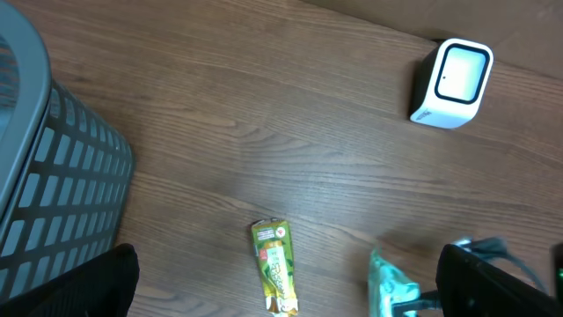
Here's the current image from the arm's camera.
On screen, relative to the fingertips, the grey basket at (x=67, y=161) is higher.
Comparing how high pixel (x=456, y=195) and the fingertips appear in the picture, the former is higher.
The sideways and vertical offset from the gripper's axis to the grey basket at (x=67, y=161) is 19.3 cm left and 4.1 cm down.
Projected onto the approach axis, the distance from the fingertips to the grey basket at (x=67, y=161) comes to 15.5 cm.
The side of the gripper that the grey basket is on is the left.
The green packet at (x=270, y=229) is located 32.9 cm from the end effector's fingertips.
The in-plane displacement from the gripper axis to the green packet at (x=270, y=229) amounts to 1.9 cm left and 20.2 cm down.
